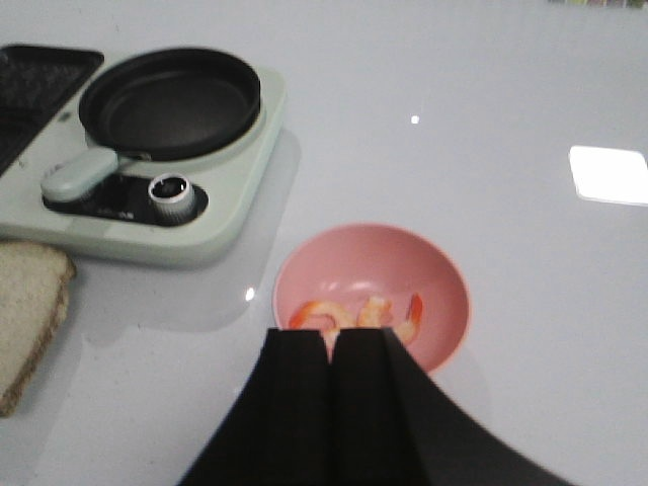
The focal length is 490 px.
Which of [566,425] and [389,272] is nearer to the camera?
[566,425]

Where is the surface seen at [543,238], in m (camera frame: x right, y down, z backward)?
(0.194, 0.005, -0.451)

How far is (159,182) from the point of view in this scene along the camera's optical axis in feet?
1.291

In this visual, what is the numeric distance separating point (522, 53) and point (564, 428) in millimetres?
507

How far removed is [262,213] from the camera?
473mm

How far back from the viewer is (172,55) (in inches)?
20.41

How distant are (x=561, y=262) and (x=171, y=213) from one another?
13.00 inches

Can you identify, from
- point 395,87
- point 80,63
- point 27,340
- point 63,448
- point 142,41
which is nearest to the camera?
point 63,448

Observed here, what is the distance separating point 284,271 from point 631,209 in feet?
1.131

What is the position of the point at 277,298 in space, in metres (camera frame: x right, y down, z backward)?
(-0.035, 0.045, -0.340)

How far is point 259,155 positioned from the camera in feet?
1.457

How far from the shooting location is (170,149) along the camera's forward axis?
0.428 meters

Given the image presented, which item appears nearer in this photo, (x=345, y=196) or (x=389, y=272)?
(x=389, y=272)

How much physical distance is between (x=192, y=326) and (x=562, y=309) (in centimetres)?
29.6

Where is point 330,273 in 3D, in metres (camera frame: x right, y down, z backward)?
(0.002, 0.033, -0.392)

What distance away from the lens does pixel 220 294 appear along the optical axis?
1.355 feet

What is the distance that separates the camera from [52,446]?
333 mm

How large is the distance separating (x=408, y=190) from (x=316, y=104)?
0.576ft

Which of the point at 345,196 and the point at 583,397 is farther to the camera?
the point at 345,196

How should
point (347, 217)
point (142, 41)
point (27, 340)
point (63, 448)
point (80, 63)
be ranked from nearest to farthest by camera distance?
point (63, 448)
point (27, 340)
point (347, 217)
point (80, 63)
point (142, 41)

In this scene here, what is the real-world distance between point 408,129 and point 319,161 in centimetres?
11.4

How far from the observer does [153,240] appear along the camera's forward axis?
38.2 centimetres

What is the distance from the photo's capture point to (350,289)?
397mm
